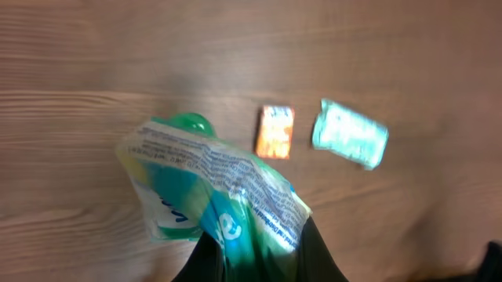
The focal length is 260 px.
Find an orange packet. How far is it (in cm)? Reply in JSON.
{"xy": [278, 114], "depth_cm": 37.8}
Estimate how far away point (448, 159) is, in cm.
49.4
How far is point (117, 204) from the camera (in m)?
0.363
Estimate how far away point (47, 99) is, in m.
0.332
